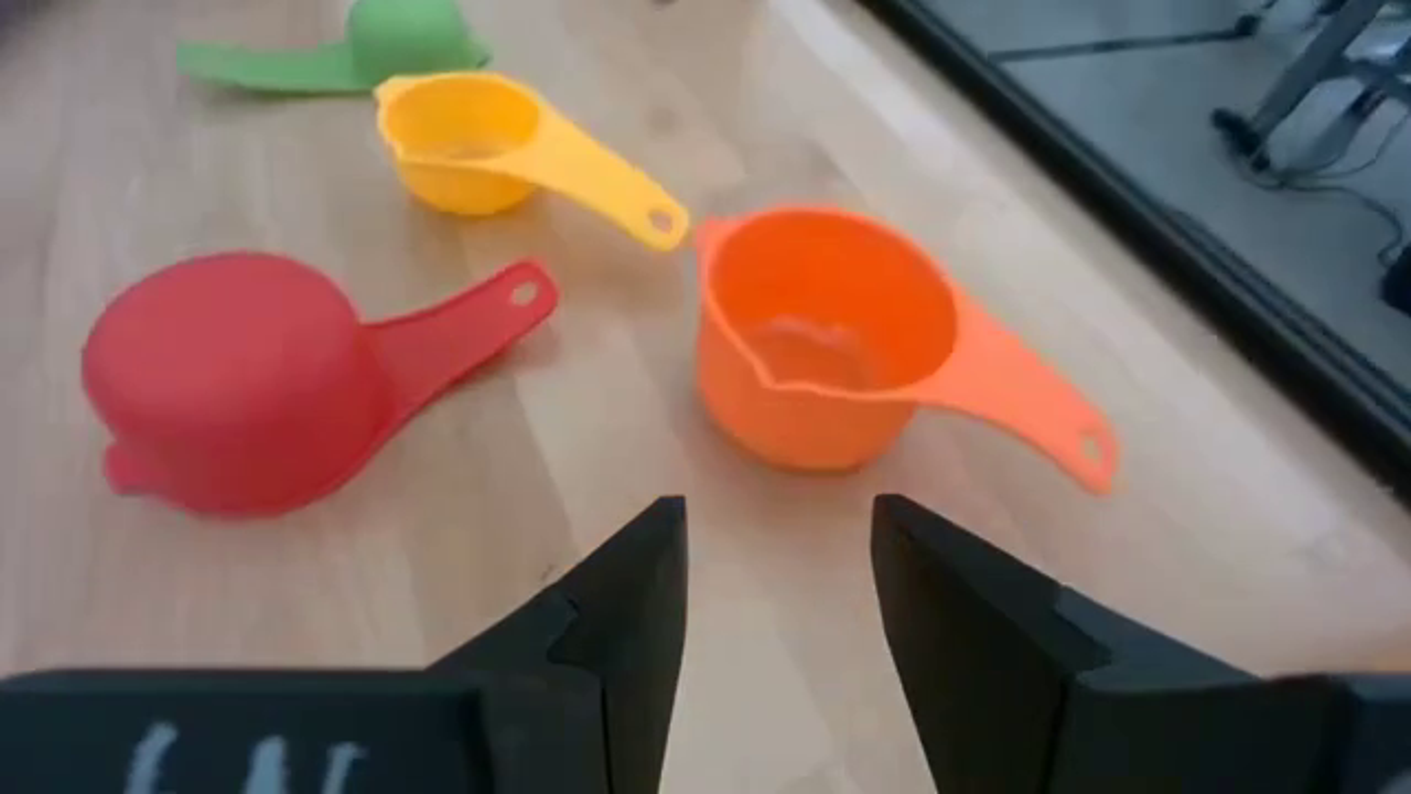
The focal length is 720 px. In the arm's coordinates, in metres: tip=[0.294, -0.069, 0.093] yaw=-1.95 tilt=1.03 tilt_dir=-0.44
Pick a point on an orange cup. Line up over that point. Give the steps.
Orange cup: at (849, 338)
Spot straight below the gripper: (705, 715)
Offset right in the picture ≈ 0.053 m
Offset up in the picture ≈ 0.133 m
Picture right, in the arm's axes = (cos(yaw), sin(yaw)) = (cos(-1.95), sin(-1.95)) = (-0.370, -0.929)
Picture up, in the arm's axes = (-sin(yaw), cos(yaw)) = (0.929, -0.370)
Move = offset right × picture right + offset up × picture up = 0.053 × (-0.370, -0.929) + 0.133 × (0.929, -0.370) = (0.104, -0.098) m
Goal = tip + move = (0.294, -0.069) + (0.104, -0.098) = (0.398, -0.167) m
Distance to move = √(0.104² + (-0.098)²) = 0.143 m
Already lined up (within 0.02 m)? 0.143 ≥ 0.02, so no
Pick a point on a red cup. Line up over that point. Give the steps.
Red cup: at (252, 393)
Spot straight below the gripper: (705, 715)
Offset right in the picture ≈ -0.126 m
Offset up in the picture ≈ 0.065 m
Picture right, in the arm's axes = (cos(yaw), sin(yaw)) = (cos(-1.95), sin(-1.95)) = (-0.370, -0.929)
Picture up, in the arm's axes = (-sin(yaw), cos(yaw)) = (0.929, -0.370)
Move = offset right × picture right + offset up × picture up = -0.126 × (-0.370, -0.929) + 0.065 × (0.929, -0.370) = (0.107, 0.093) m
Goal = tip + move = (0.294, -0.069) + (0.107, 0.093) = (0.401, 0.024) m
Distance to move = √(0.107² + 0.093²) = 0.142 m
Already lined up (within 0.02 m)? 0.142 ≥ 0.02, so no
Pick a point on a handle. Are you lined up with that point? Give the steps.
Handle: at (997, 384)
Spot straight below the gripper: (705, 715)
Offset right in the picture ≈ 0.083 m
Offset up in the picture ≈ 0.084 m
Picture right, in the arm's axes = (cos(yaw), sin(yaw)) = (cos(-1.95), sin(-1.95)) = (-0.370, -0.929)
Picture up, in the arm's axes = (-sin(yaw), cos(yaw)) = (0.929, -0.370)
Move = offset right × picture right + offset up × picture up = 0.083 × (-0.370, -0.929) + 0.084 × (0.929, -0.370) = (0.047, -0.108) m
Goal = tip + move = (0.294, -0.069) + (0.047, -0.108) = (0.341, -0.177) m
Distance to move = √(0.047² + (-0.108)²) = 0.118 m
Lined up (within 0.02 m)? 0.118 ≥ 0.02, so no
